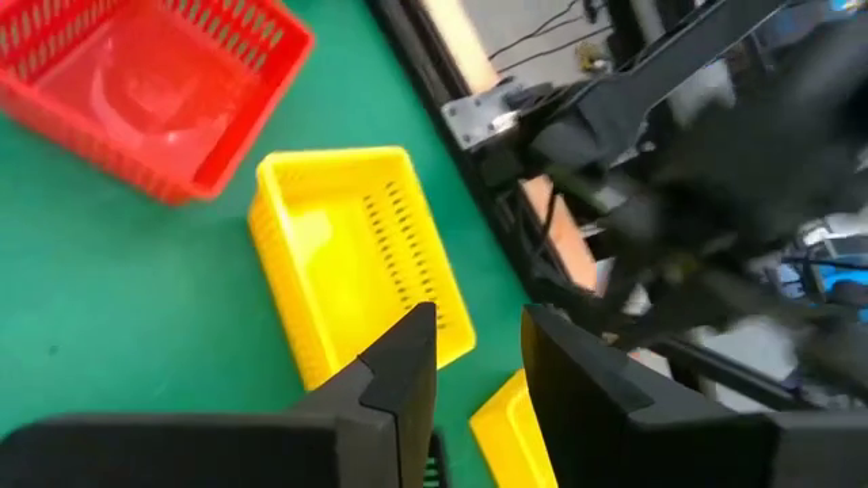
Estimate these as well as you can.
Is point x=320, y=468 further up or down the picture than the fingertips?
In the picture, point x=320, y=468 appears further down.

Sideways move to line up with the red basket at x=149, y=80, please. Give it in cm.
Best guess: 19.5 cm left.

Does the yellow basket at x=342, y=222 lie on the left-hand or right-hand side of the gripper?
Looks like left.

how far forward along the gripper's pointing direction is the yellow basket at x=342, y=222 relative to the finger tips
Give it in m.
0.232 m along the approach axis.

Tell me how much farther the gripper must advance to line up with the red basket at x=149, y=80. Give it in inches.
Roughly 7.9 in.

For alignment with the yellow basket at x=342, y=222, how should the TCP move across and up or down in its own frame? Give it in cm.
You'd move 8.5 cm left and 4.3 cm down.

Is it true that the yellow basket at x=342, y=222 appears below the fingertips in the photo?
No.

